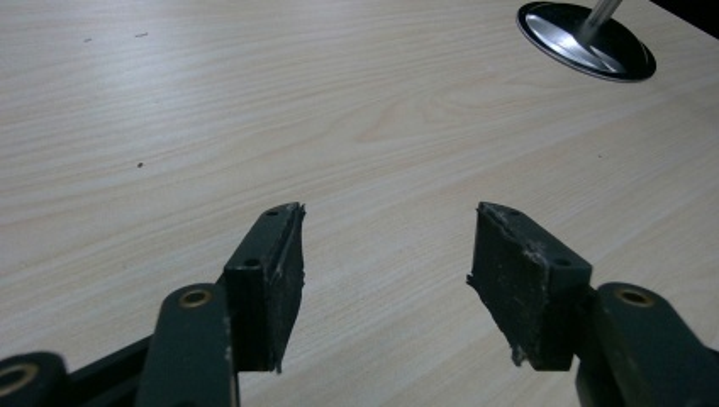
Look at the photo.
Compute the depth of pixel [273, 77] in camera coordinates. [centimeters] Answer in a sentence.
From where the picture was taken, pixel [273, 77] is about 25.3 cm away.
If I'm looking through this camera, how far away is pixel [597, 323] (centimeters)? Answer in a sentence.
The camera's distance to pixel [597, 323] comes out to 6.5 cm.
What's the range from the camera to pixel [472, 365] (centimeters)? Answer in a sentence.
The z-distance from the camera to pixel [472, 365] is 15.8 cm.
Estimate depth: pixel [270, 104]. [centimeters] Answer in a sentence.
From the lens, pixel [270, 104] is about 23.6 cm away.
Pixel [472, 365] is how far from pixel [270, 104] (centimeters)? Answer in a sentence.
Pixel [472, 365] lies at a distance from pixel [270, 104] of about 18.7 cm.
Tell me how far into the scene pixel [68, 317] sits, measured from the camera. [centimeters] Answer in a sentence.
The camera's distance to pixel [68, 317] comes out to 13.9 cm.
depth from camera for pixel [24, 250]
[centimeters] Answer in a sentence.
From the lens, pixel [24, 250] is about 15.1 cm away.
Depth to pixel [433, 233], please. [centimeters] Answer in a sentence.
The image puts pixel [433, 233] at a depth of 19.8 cm.
